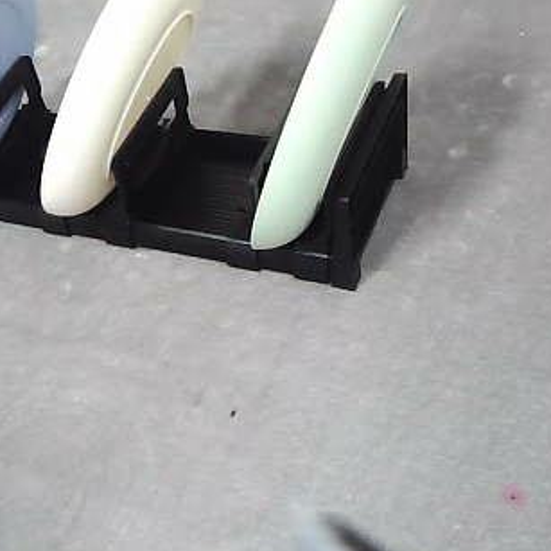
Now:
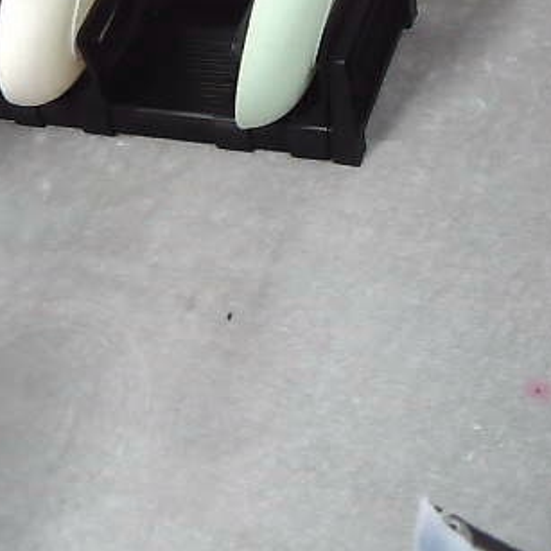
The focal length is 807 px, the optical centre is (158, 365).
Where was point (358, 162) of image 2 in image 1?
[353, 287]
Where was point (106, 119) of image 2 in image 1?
[128, 233]
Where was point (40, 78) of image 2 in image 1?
[76, 192]
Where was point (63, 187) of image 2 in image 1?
[84, 289]
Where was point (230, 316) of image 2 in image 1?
[233, 413]
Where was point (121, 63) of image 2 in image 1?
[144, 187]
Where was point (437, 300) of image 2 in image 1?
[422, 411]
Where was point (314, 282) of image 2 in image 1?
[312, 388]
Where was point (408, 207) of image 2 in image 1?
[397, 328]
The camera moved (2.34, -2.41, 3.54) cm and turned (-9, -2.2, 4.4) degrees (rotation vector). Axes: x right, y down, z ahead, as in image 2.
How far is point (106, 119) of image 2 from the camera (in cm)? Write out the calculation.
In image 1: (128, 233)
Lens distortion: small
Without the rotation = (128, 233) rotated by (9, 2.2, -4.4) degrees = (143, 100)
Parallax in x = 143 - 106 = 37 px
Pixels from centre = 143 - 158 = -15 px
Depth = (focal length × move right - pixels from centre × move ahead) / parallax = (807 × 2.34 - (-15) × 3.54) / 37 = (1888.38 - (-53.1)) / 37 = 1941.48 / 37 = 52.5 cm
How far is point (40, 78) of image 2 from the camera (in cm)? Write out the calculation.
In image 1: (76, 192)
Lens distortion: small
Without the rotation = (76, 192) rotated by (9, 2.2, -4.4) degrees = (86, 61)
Parallax in x = 86 - 40 = 46 px
Pixels from centre = 86 - 158 = -72 px
Depth = (focal length × move right - pixels from centre × move ahead) / parallax = (807 × 2.34 - (-72) × 3.54) / 46 = (1888.38 - (-254.88)) / 46 = 2143.26 / 46 = 46.6 cm
